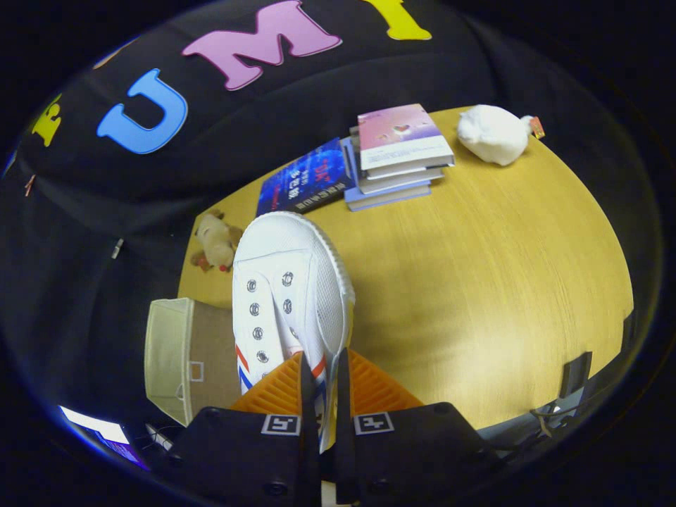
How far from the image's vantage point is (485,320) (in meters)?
0.26

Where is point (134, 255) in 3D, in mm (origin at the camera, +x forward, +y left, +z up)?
(813, 997, 1)

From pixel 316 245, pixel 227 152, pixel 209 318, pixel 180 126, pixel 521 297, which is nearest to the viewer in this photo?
pixel 316 245

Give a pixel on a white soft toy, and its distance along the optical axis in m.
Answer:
(493,134), 0.287 m

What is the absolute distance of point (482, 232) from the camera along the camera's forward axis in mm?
319

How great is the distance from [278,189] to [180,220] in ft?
2.27

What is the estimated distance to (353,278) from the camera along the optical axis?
393 mm

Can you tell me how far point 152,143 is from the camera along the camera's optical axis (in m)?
0.50

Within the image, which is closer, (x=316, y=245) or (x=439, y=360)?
(x=316, y=245)

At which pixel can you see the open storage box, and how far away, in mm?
(173, 352), 383 mm

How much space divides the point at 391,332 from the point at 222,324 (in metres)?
0.28

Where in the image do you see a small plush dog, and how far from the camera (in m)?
(215, 243), 0.546 m

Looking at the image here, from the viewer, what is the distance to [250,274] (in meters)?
0.16

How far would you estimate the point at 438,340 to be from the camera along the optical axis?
282 mm

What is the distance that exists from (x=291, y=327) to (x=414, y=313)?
0.778ft

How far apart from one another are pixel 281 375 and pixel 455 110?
76.8 centimetres

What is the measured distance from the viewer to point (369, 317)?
13.68 inches

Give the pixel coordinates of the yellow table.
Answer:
[490,281]

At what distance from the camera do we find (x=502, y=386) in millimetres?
198

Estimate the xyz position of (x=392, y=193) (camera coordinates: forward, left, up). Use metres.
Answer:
(0.411, -0.102, 0.128)

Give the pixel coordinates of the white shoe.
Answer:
[286,296]

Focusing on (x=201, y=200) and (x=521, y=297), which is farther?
(x=201, y=200)
